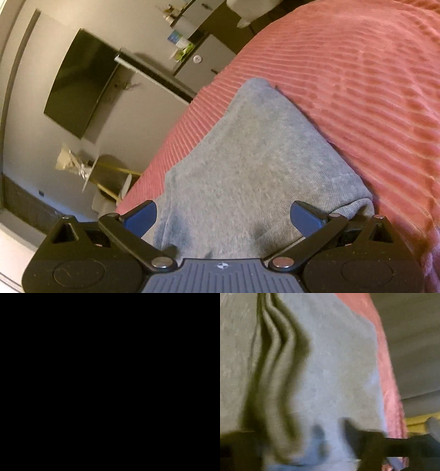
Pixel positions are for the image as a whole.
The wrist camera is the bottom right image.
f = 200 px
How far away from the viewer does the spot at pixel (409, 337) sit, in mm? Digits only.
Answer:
1149
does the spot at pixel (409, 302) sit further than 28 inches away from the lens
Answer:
yes
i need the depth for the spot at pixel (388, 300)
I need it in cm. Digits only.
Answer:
126.7
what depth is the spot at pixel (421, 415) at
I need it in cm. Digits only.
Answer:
103.3
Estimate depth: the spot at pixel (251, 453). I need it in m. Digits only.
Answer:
0.076
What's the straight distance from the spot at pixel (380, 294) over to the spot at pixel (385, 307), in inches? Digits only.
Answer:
5.1
